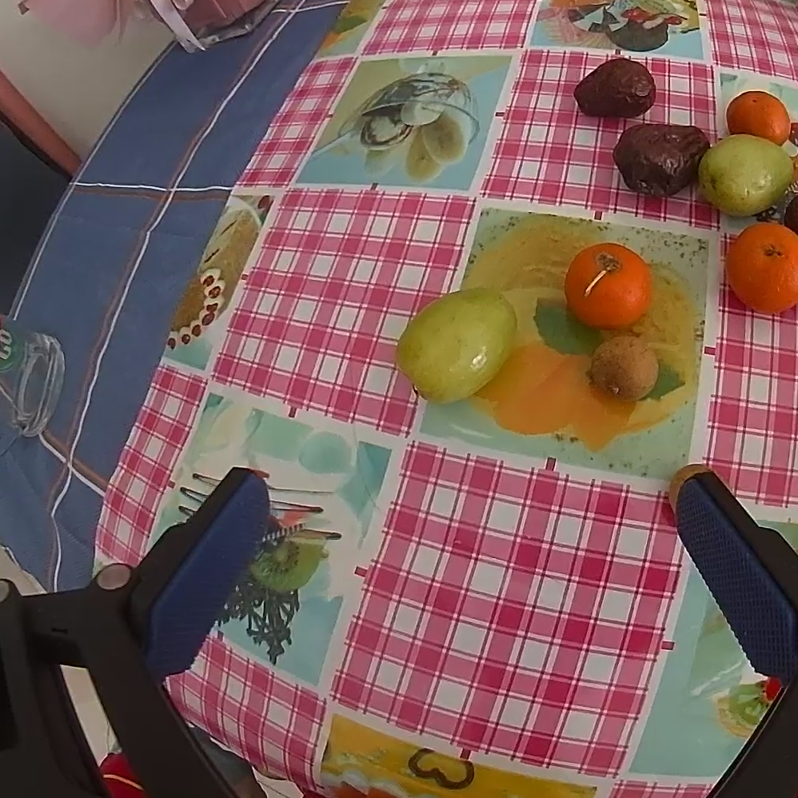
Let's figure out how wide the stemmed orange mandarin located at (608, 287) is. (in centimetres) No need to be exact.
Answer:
Around 3 centimetres.
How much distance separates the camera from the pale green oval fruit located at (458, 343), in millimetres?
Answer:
Around 175 millimetres.
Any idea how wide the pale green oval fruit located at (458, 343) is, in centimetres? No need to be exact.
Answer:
Around 5 centimetres.
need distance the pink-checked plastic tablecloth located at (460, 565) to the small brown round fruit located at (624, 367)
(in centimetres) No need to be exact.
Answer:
Around 10 centimetres.
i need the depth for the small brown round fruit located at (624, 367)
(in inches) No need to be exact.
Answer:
Around 7 inches.
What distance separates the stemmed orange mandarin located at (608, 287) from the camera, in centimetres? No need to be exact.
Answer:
Around 18 centimetres.
